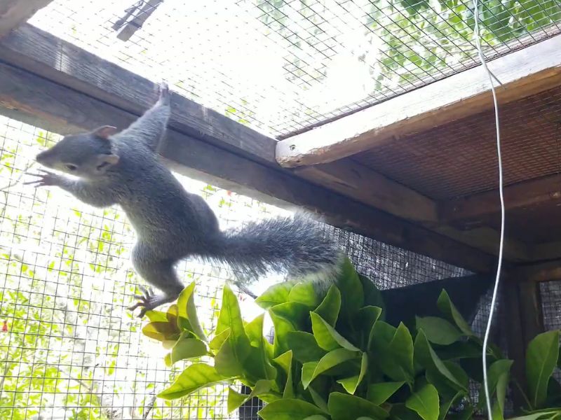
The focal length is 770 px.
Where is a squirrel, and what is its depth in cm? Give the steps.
Position in the image: (177, 211)
Edges: (48, 150), (328, 284)
Span in the image = sqrt((328 - 48)**2 + (284 - 150)**2) = 310 px
Real span ~ 34.8 cm
Depth = focal length * real span / span in the image = 770 * 34.8 / 310 = 86.4 cm
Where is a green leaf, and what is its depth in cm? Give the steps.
Position in the image: (235, 338)
Edges: (226, 284), (233, 375)
Span in the image = sqrt((233 - 226)**2 + (375 - 284)**2) = 91 px
Real span ~ 10.7 cm
Depth = focal length * real span / span in the image = 770 * 10.7 / 91 = 90.5 cm
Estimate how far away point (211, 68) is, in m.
0.873
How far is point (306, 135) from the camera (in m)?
0.981
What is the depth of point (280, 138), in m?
1.013
